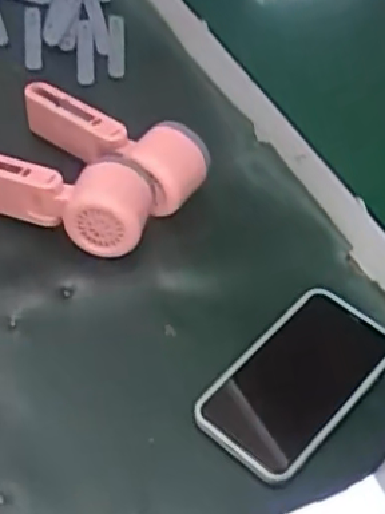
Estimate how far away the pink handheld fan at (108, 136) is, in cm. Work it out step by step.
Edges: (32, 81), (193, 194)
Physical span ~ 15.2 cm
Apparent span = sqrt((193 - 32)**2 + (194 - 81)**2) = 197 px
Focal length ~ 780 px
Distance = focal length * physical span / apparent span = 780 * 15.2 / 197 = 60.2 cm
